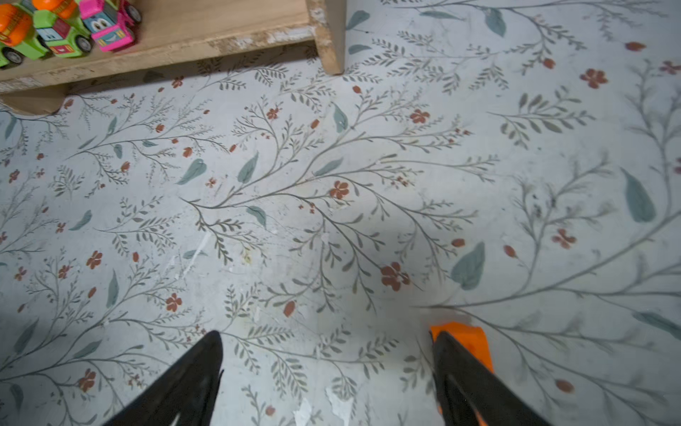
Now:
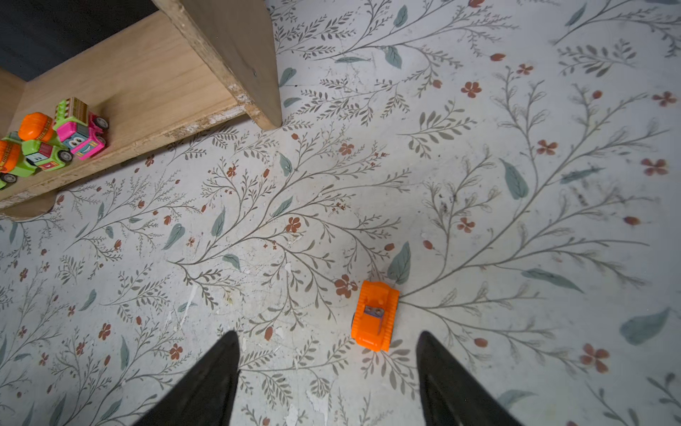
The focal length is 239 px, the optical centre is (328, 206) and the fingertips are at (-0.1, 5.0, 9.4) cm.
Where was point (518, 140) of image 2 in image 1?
[649, 151]
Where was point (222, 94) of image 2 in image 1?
[292, 7]
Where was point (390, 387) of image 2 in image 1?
[434, 410]
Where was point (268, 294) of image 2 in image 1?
[295, 263]
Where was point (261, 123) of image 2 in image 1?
[326, 59]
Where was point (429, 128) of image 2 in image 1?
[531, 113]
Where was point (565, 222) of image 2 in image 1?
out of view
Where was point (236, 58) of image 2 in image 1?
out of view
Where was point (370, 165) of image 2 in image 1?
[447, 141]
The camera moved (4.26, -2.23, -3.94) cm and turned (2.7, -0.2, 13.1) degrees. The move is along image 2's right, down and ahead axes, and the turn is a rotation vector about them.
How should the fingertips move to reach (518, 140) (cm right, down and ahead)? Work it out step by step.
Match in image 1: (649, 151)
Lens distortion: small
With the camera's turn undone = (649, 151) rotated by (-2.7, 0.2, -13.1) degrees = (627, 92)
Parallax in x = 627 − 518 = 109 px
Pixels from centre = 627 − 328 = 299 px
Depth = (focal length × move right − pixels from centre × move ahead) ÷ parallax = (239 × 4.26 − 299 × (-3.94)) ÷ 109 = (1018.14 − (-1178.06)) ÷ 109 = 2196.2 ÷ 109 = 20.1 cm
Right of the camera ≈ 16.0 cm
Down from the camera ≈ -5.3 cm
From the fingertips = (right, down, depth) − fingertips = (16.0, -5.3, 20.1) − (-0.1, 5.0, 9.4) = (16.1, -10.3, 10.7) cm
Between the fingers? no
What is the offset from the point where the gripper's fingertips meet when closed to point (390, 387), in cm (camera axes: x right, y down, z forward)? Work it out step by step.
Match in image 1: (434, 410)
Lens distortion: small
With the camera's turn undone = (434, 410) rotated by (-2.7, 0.2, -13.1) degrees = (486, 399)
Parallax in x = 486 − 390 = 96 px
Pixels from centre = 486 − 328 = 158 px
Depth = (focal length × move right − pixels from centre × move ahead) ÷ parallax = (239 × 4.26 − 158 × (-3.94)) ÷ 96 = (1018.14 − (-622.52)) ÷ 96 = 1640.66 ÷ 96 = 17.1 cm
Right of the camera ≈ 4.5 cm
Down from the camera ≈ 12.1 cm
From the fingertips = (right, down, depth) − fingertips = (4.5, 12.1, 17.1) − (-0.1, 5.0, 9.4) = (4.6, 7.1, 7.7) cm
Between the fingers? no
